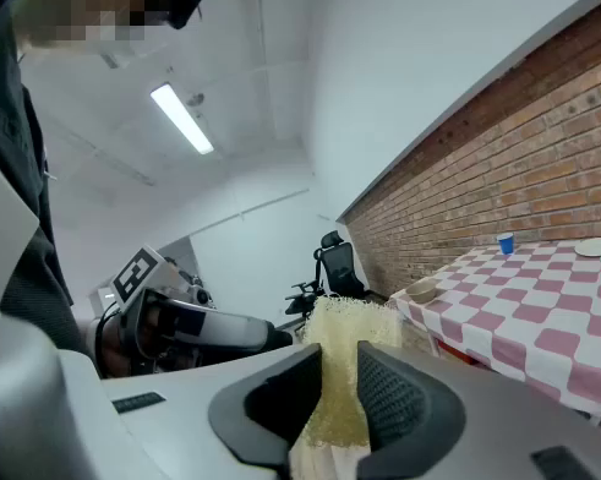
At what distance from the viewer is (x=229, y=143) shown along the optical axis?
120.83 inches

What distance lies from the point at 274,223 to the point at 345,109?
2.151m

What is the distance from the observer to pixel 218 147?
2962 mm

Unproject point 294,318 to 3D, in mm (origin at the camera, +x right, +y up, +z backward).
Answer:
(-135, -1359, -3084)

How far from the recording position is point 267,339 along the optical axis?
0.132m

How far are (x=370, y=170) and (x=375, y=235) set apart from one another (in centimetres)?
90.1

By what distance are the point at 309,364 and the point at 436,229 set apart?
1.348 meters

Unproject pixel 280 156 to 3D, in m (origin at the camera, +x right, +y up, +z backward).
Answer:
(-0.391, 1.540, -3.348)

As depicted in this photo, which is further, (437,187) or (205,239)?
(205,239)

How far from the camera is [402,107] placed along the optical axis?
0.837 m

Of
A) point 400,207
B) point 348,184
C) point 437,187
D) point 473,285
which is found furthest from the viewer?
point 348,184

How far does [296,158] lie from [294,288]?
2.330 meters

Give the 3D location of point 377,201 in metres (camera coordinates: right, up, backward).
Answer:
(0.772, 0.404, -1.770)

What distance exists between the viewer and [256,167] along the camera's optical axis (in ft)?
10.906

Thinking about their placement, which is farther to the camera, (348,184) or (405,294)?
(348,184)

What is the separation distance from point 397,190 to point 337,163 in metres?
0.968

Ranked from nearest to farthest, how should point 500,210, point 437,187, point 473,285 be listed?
point 473,285
point 500,210
point 437,187

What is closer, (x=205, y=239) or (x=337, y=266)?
(x=337, y=266)

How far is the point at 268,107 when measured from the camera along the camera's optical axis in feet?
8.157

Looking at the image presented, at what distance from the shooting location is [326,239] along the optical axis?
2423 millimetres

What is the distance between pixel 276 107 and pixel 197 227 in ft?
7.660

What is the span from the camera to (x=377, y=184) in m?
1.666

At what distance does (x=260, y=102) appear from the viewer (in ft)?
7.692
